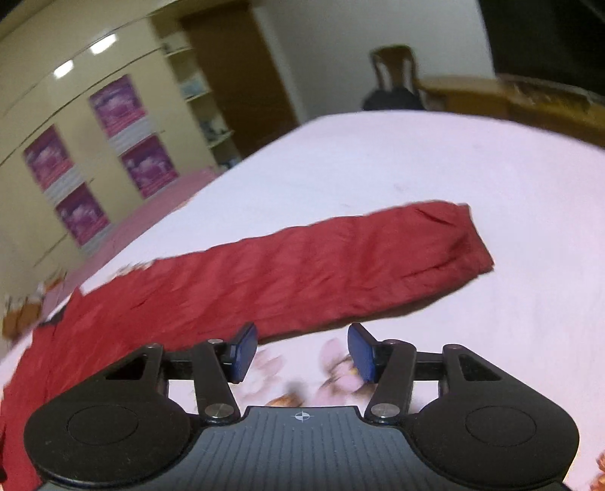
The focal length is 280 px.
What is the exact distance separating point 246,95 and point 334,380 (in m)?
3.117

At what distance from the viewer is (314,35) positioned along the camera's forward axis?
78.46 inches

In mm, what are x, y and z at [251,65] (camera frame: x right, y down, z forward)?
(-559, -2110, 2453)

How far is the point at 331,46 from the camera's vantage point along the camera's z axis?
6.469 feet

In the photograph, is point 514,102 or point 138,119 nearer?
point 514,102

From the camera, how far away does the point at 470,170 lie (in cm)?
26.8

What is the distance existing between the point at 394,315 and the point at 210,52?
10.213 ft

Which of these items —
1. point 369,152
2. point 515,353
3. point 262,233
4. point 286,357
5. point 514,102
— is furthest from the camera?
point 514,102

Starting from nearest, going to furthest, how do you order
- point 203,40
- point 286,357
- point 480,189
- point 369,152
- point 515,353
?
point 515,353
point 286,357
point 480,189
point 369,152
point 203,40

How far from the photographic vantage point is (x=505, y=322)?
137 mm

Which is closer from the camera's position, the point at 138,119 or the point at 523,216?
the point at 523,216

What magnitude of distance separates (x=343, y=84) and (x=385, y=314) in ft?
8.737

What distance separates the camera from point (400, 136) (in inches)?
15.75

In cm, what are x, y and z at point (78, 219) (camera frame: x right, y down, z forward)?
(-191.1, -37.6, 182.8)

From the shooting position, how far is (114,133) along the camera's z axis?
1.743 meters

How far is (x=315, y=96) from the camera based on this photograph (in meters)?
2.671

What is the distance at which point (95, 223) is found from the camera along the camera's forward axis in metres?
1.930

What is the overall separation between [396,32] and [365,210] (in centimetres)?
200.7

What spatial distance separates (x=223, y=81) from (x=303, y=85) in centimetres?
87.6

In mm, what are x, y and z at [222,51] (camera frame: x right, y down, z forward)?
(-830, -2187, 2226)

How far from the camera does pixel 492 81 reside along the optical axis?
41.05 inches

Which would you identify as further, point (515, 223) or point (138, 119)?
point (138, 119)

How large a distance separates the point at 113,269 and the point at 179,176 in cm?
207.3
